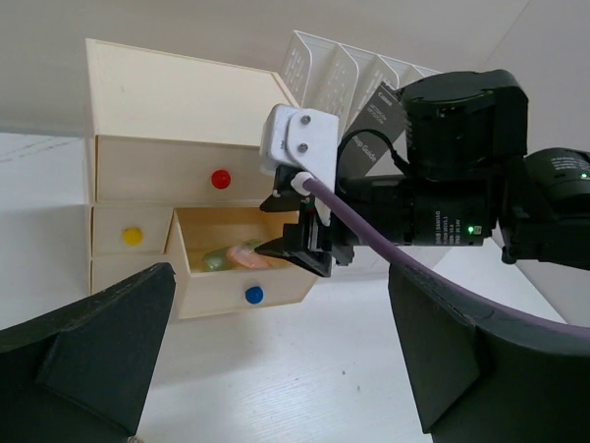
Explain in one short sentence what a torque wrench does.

A torque wrench tightens a bolt or nut to a set amount of torque.

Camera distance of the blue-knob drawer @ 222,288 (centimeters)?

38.2 centimeters

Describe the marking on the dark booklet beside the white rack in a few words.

Pale printed lettering

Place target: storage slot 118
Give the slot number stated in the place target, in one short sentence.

The place target is slot 118.

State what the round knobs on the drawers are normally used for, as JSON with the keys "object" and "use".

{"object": "drawer knob", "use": "pulling a drawer open or pushing it closed"}

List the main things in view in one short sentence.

There is a wooden drawer unit with colored knobs, a black robot arm with a purple cable, a white rack, a dark booklet and two dark gripper jaws at the edge.

